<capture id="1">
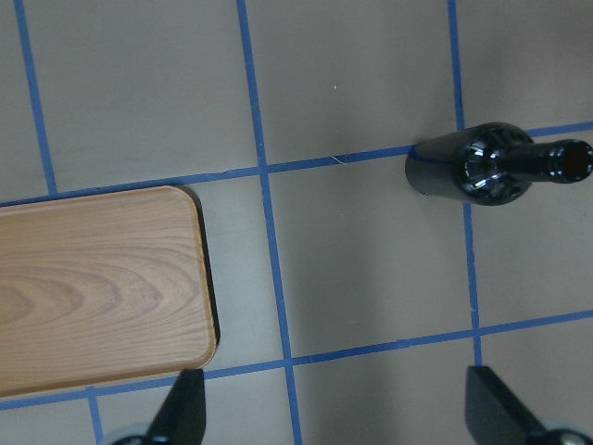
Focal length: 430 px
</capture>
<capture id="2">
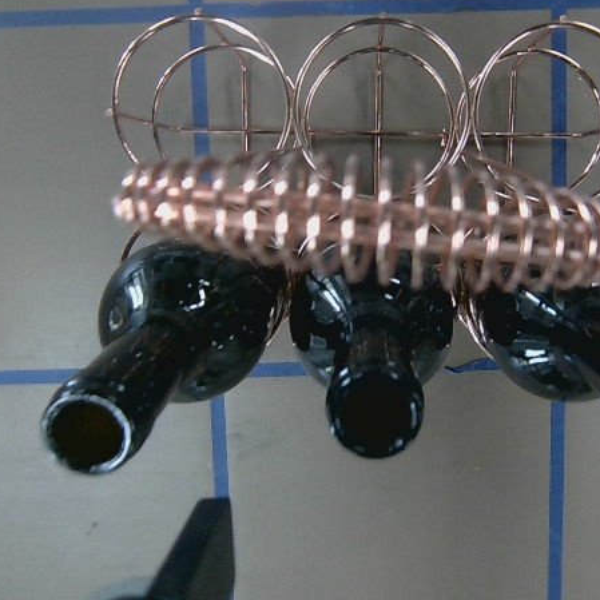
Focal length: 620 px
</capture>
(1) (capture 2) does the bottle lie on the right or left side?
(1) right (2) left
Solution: (2) left
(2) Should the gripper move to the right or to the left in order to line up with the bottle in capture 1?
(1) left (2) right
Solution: (2) right
